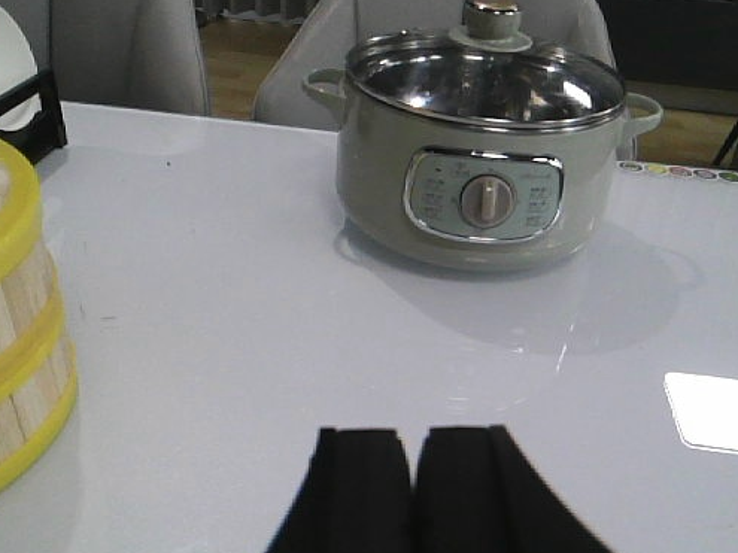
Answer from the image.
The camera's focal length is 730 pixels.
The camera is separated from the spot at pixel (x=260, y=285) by 23.2 inches.
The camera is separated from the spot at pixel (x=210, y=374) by 19.6 inches.
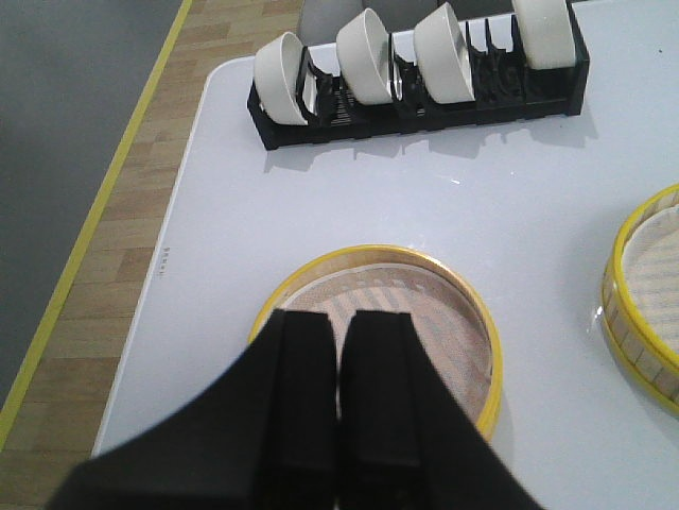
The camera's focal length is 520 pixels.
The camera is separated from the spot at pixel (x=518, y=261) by 21.0 inches.
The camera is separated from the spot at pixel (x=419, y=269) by 19.7 inches.
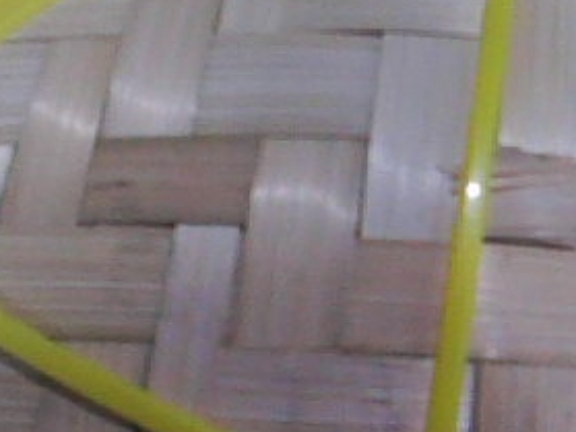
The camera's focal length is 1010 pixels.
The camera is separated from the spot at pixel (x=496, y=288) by 5.2 inches.
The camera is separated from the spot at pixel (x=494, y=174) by 5.4 inches.
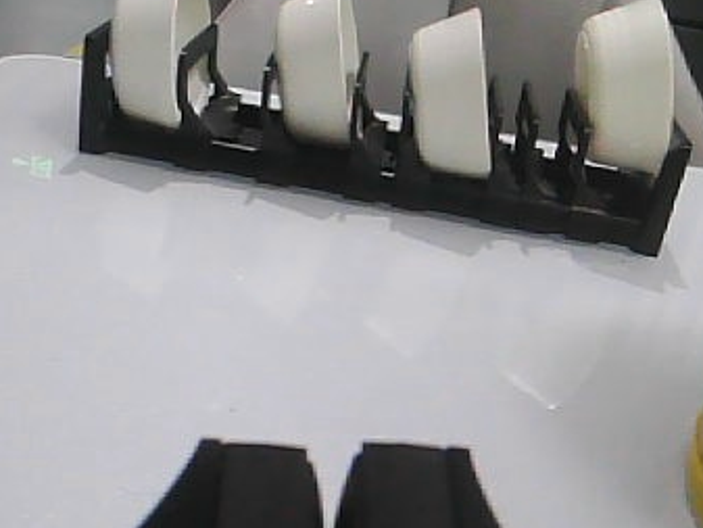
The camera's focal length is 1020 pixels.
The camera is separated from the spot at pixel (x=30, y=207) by 23.9 inches.
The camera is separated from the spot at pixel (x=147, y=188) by 26.0 inches.
